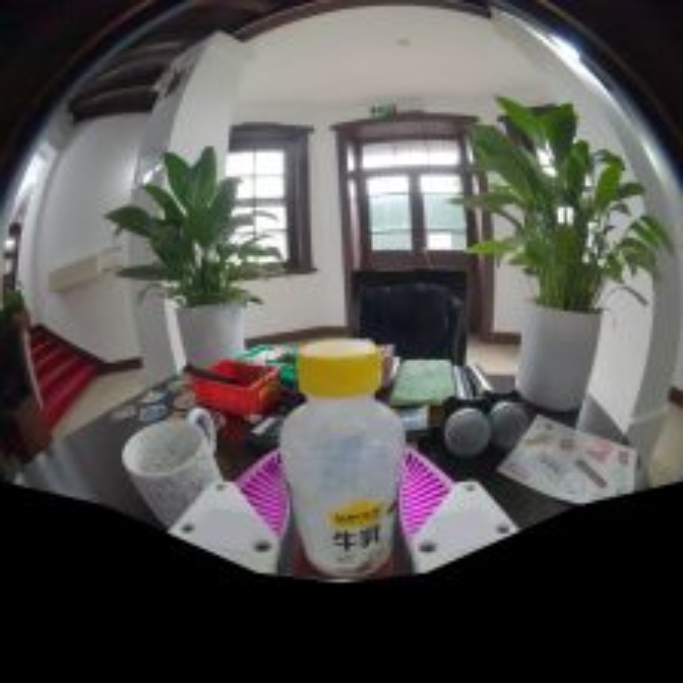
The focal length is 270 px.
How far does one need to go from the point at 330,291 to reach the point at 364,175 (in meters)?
1.614

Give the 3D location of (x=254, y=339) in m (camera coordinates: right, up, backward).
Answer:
(-1.050, 0.007, -3.086)

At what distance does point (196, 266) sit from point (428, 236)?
9.980 feet

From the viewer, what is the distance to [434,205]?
2825mm

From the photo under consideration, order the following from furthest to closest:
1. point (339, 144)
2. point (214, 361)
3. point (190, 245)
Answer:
point (339, 144)
point (214, 361)
point (190, 245)

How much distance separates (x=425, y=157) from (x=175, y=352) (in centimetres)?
339.8

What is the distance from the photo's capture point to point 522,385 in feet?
1.197

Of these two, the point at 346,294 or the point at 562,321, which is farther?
the point at 346,294

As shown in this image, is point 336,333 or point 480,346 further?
point 336,333

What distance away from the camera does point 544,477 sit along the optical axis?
0.628 feet

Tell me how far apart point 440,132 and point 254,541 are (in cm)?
380.1

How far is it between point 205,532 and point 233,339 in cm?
51.8

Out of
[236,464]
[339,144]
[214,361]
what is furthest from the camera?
[339,144]

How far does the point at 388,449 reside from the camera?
10.5 centimetres

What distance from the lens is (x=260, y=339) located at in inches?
123.03

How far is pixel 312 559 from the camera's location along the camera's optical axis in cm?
13.7

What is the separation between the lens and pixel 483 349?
2.592 metres

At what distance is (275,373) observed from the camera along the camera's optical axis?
0.417 metres

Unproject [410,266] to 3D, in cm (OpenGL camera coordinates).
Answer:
(83.7, 91.1, -314.2)

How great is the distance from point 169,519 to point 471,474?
30.1cm

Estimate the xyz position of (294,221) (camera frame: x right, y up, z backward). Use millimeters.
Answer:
(-609, 1516, -3117)

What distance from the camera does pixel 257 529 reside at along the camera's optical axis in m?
0.070

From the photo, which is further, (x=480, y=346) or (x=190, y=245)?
(x=480, y=346)
